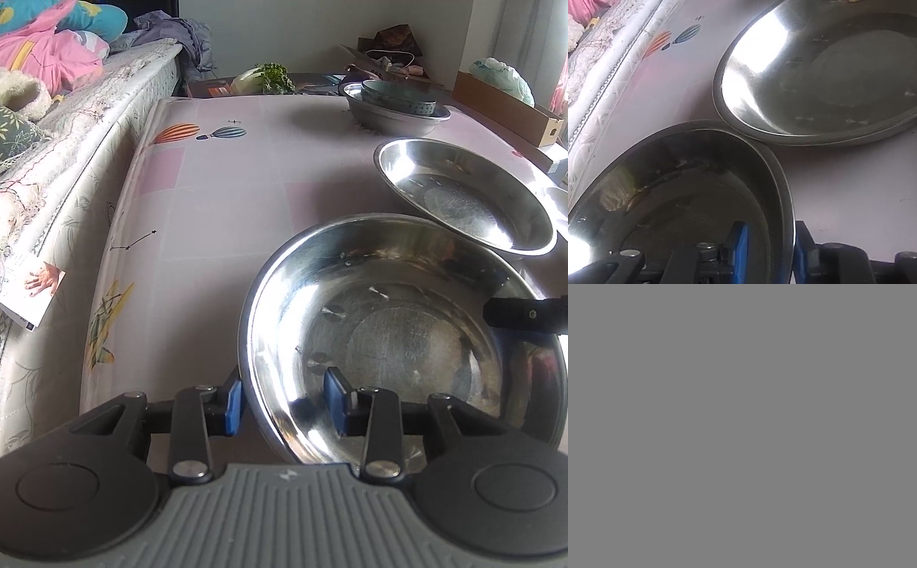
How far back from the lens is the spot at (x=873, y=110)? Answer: 20.2 cm.
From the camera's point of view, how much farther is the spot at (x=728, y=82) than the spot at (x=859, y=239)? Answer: 9.3 cm.
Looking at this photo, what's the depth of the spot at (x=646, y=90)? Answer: 40.7 cm.
